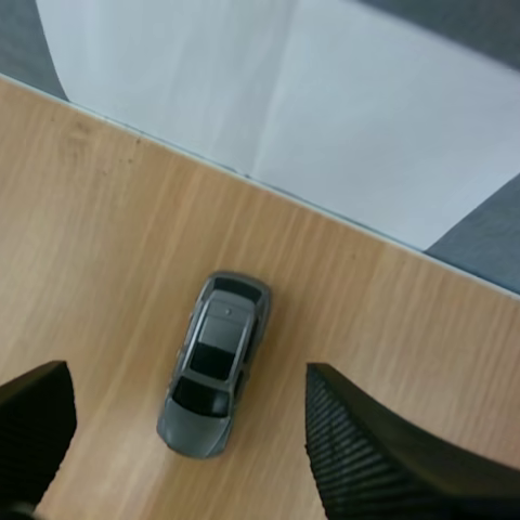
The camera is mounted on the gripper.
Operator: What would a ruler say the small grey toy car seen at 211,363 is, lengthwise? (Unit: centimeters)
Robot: The estimate for the length of the small grey toy car seen at 211,363 is 6.6 centimeters.
